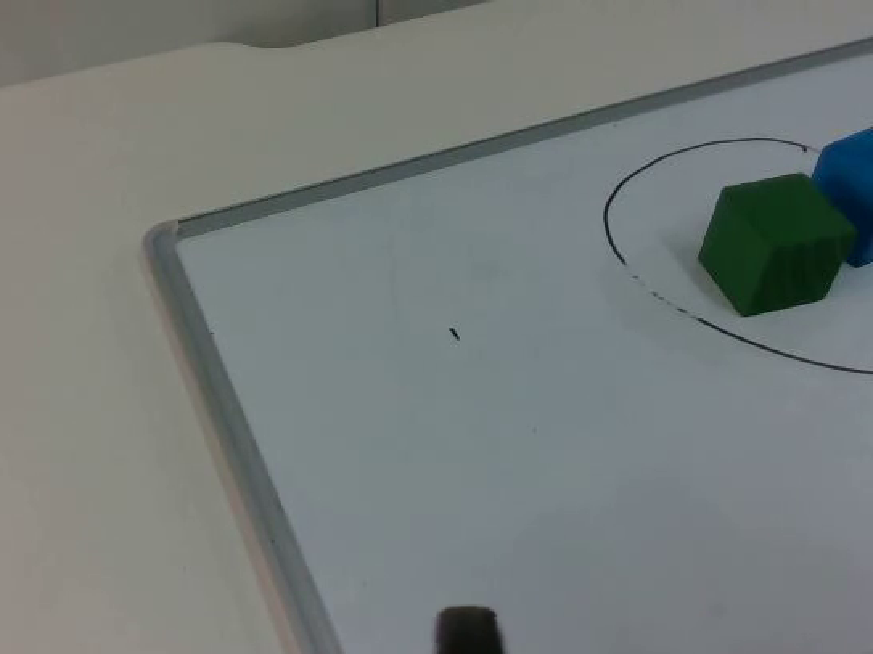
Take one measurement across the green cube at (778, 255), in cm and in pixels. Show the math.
Physical size ≈ 6.7 cm
Opposite edges: (762, 181), (789, 306)
Apparent size = √((789 - 762)² + (306 - 181)²) = 128 px
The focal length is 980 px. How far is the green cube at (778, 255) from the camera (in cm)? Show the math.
Depth = focal length × physical size / apparent size = 980 × 6.7 / 128 = 51.3 cm
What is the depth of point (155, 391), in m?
0.506
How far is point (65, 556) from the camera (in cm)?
44.1
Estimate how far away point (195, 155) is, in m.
0.641
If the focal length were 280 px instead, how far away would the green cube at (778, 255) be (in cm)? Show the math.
Depth = focal length × physical size / apparent size = 280 × 6.7 / 128 = 14.7 cm
